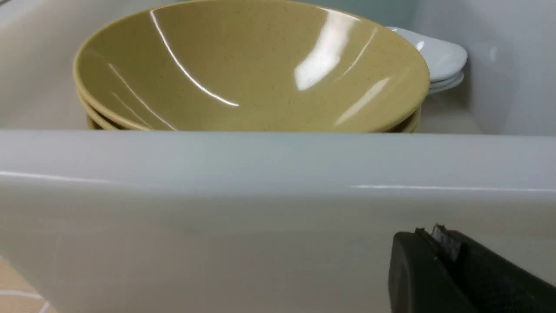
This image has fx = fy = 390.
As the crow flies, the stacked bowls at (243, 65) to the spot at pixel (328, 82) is 76 millimetres.
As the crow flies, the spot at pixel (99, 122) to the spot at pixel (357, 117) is 171 millimetres.
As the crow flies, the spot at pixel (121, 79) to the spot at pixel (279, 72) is 130 millimetres.
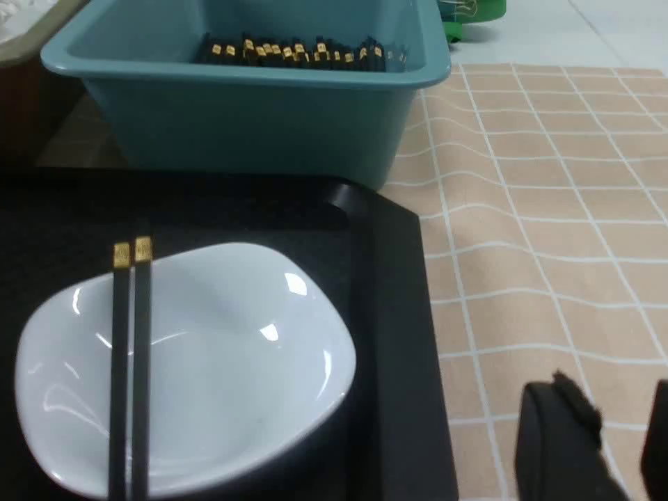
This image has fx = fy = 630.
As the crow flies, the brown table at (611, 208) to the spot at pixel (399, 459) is 259 millimetres.
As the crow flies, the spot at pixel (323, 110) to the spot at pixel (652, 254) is 214 millimetres.
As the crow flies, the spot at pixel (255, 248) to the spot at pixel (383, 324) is 77 millimetres.
